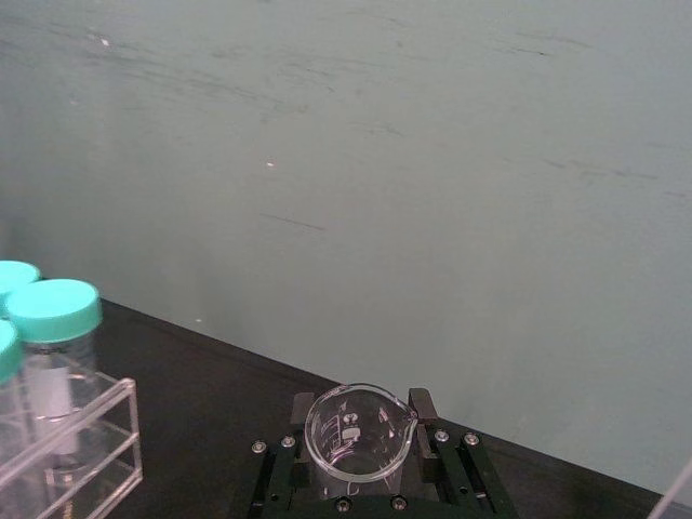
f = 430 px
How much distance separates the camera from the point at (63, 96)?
29.9 in.
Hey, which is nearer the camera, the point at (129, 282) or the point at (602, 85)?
The point at (602, 85).
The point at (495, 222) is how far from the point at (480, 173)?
2.9 in.
